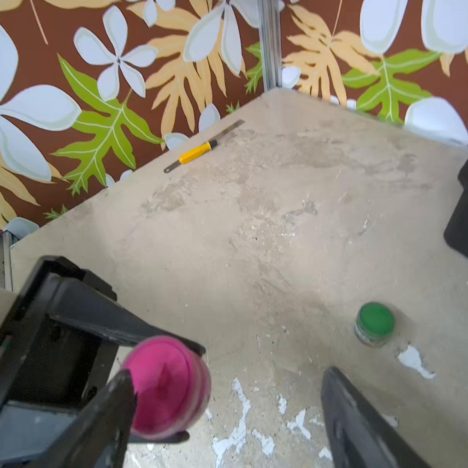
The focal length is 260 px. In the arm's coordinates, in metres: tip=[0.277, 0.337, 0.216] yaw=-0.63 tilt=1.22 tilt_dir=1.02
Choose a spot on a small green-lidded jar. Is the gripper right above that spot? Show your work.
Small green-lidded jar: pixel (374, 324)
Where the gripper would land: (273, 451)
Gap right in the image ≈ 0.112 m
Gap up in the image ≈ 0.089 m
Image right, in the arm's axes = (cos(yaw), sin(yaw)) = (cos(-0.63), sin(-0.63)) = (0.808, -0.589)
Image up, in the arm's axes = (-sin(yaw), cos(yaw)) = (0.589, 0.808)
Move = gap right × image right + gap up × image up = 0.112 × (0.808, -0.589) + 0.089 × (0.589, 0.808) = (0.143, 0.006) m
Goal = tip + move = (0.277, 0.337) + (0.143, 0.006) = (0.420, 0.343) m
Distance to move = √(0.143² + 0.006²) = 0.143 m
Lined up (within 0.02 m)? 0.143 ≥ 0.02, so no
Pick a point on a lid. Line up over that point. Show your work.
Lid: pixel (158, 363)
Where the gripper would land: (273, 451)
Gap right in the image ≈ -0.029 m
Gap up in the image ≈ 0.009 m
Image right, in the arm's axes = (cos(yaw), sin(yaw)) = (cos(-0.63), sin(-0.63)) = (0.808, -0.589)
Image up, in the arm's axes = (-sin(yaw), cos(yaw)) = (0.589, 0.808)
Move = gap right × image right + gap up × image up = -0.029 × (0.808, -0.589) + 0.009 × (0.589, 0.808) = (-0.018, 0.024) m
Goal = tip + move = (0.277, 0.337) + (-0.018, 0.024) = (0.259, 0.361) m
Distance to move = √((-0.018)² + 0.024²) = 0.030 m
Lined up to begin with (within 0.02 m)? 0.030 ≥ 0.02, so no
